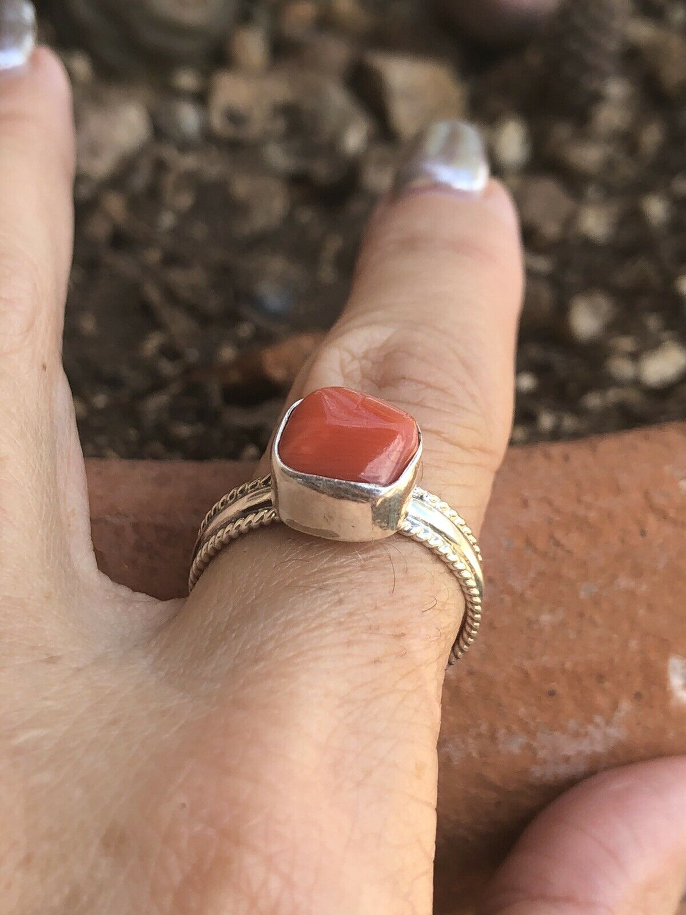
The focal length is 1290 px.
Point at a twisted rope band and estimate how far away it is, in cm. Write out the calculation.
Pixel: (416, 528)
Edge pixels: (208, 514), (479, 564)
Size in the image = sqrt((479 - 208)^2 + (564 - 514)^2) = 276 px
Actual size: about 2.1 cm
Distance = focal length * actual size / size in the image = 1290 * 2.1 / 276 = 9.8 cm
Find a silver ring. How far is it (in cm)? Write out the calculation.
Pixel: (350, 501)
Edge pixels: (232, 489), (477, 542)
Size in the image = sqrt((477 - 232)^2 + (542 - 489)^2) = 251 px
Actual size: about 1.8 cm
Distance = focal length * actual size / size in the image = 1290 * 1.8 / 251 = 9.3 cm
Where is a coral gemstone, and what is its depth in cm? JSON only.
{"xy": [349, 437], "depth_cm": 9.2}
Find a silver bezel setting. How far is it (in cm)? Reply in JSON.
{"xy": [339, 500], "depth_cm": 9.1}
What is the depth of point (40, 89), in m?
0.128
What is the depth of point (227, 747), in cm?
8.5
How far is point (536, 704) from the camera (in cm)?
10.9
